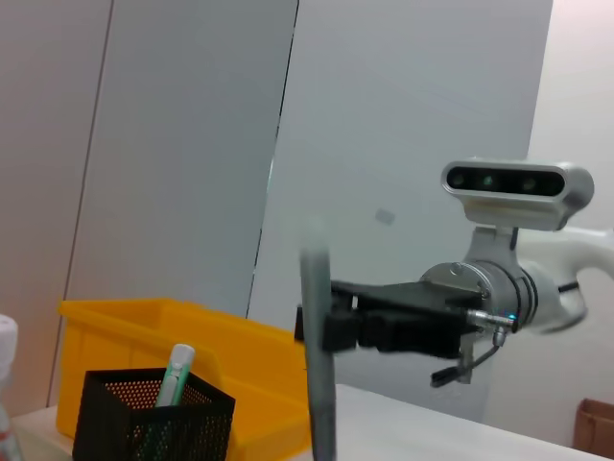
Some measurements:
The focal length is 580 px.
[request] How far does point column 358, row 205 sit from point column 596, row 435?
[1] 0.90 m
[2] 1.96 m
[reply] 2
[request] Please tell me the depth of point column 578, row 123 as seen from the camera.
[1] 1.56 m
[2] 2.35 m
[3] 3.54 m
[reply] 2
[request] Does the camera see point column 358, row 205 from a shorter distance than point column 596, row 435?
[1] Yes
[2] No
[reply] 1
